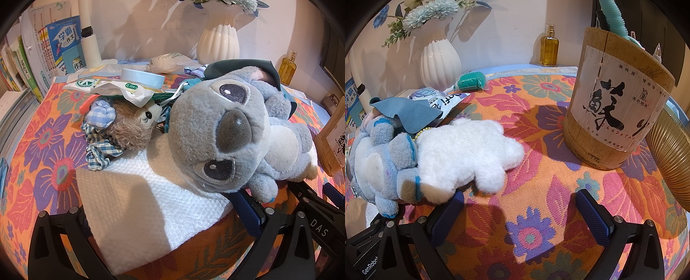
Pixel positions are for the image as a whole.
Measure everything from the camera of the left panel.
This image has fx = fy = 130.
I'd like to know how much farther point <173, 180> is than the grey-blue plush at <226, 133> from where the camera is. The gap is 3.9 centimetres.
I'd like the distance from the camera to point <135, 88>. The camera is 8.9 centimetres from point <135, 88>.
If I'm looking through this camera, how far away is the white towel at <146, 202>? Somewhere near 8.7 centimetres.
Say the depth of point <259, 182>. 7.1 centimetres or so.
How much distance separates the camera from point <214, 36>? It's about 17.2 centimetres away.
